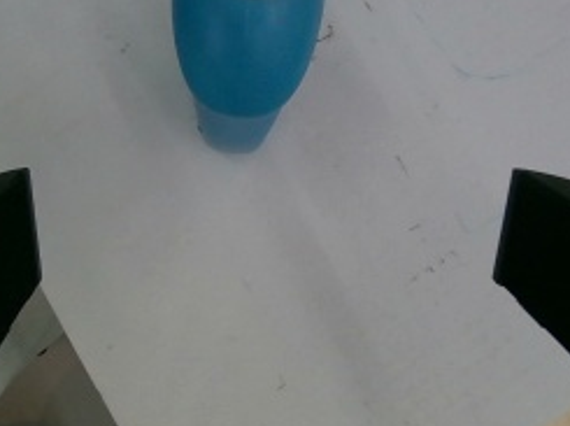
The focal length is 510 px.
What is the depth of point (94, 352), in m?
0.316
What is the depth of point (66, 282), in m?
0.320
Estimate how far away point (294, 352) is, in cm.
31.4
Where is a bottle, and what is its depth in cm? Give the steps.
Pixel: (247, 12)
Edges: (173, 17), (322, 17)
Span in pixels = 322 - 173 = 149 px
Physical span ≈ 5.0 cm
Depth = focal length * physical span / span in pixels = 510 * 5.0 / 149 = 17.1 cm
